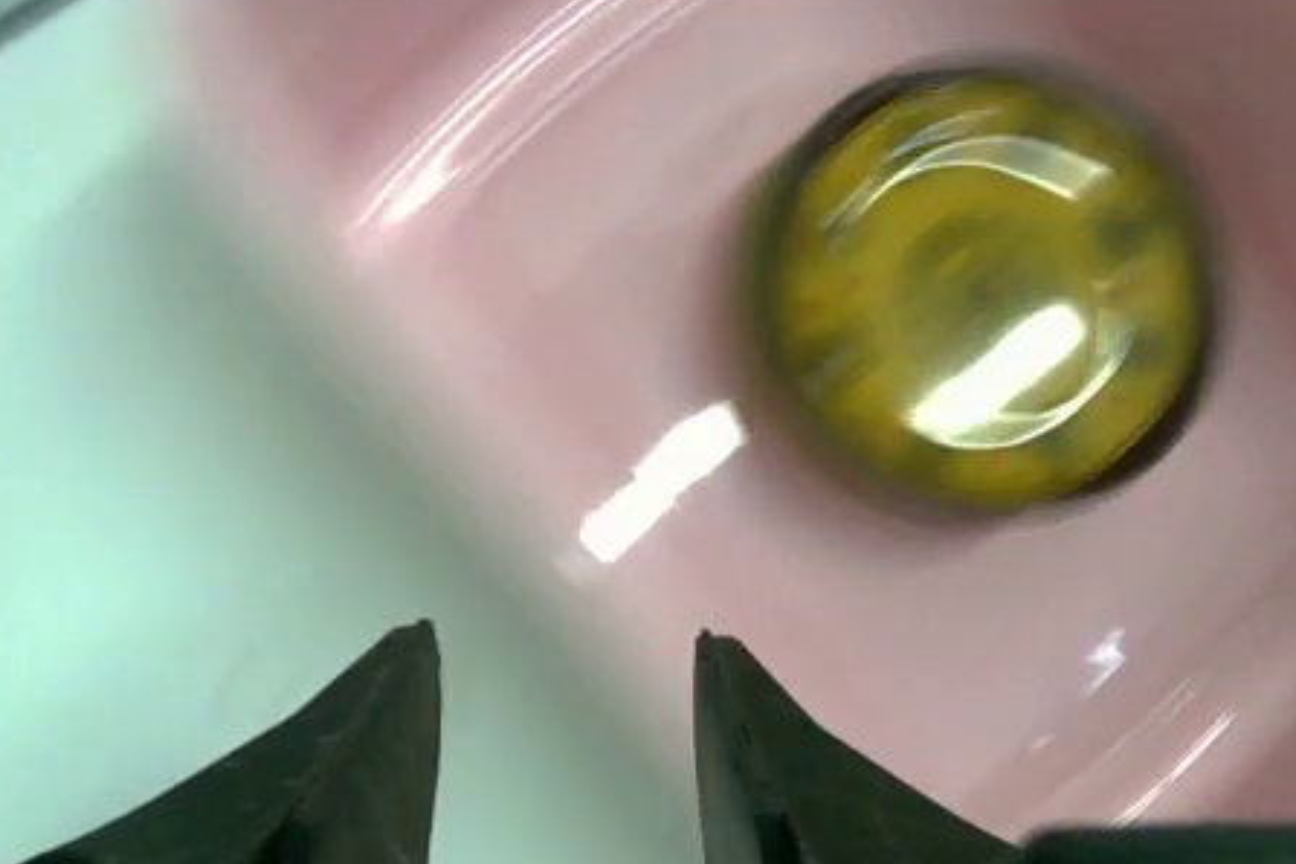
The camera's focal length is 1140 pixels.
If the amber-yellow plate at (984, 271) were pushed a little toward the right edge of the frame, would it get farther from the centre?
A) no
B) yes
B
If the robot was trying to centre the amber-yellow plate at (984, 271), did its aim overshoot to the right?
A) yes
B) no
B
